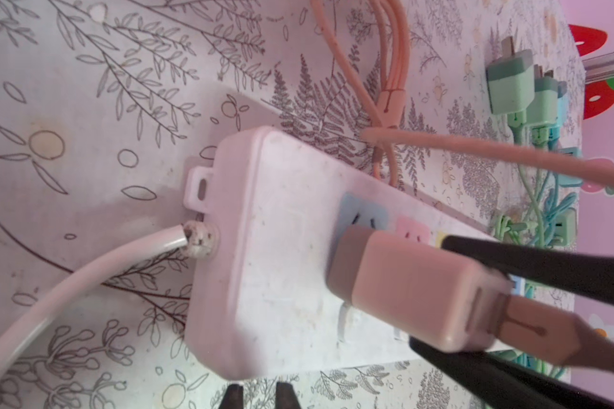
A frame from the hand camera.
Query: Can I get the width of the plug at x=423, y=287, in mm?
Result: roughly 24 mm
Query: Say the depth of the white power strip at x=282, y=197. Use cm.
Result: roughly 10.6 cm
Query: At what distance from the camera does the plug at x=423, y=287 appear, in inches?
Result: roughly 3.6 in
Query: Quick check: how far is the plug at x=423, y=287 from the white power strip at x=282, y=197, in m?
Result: roughly 0.049 m
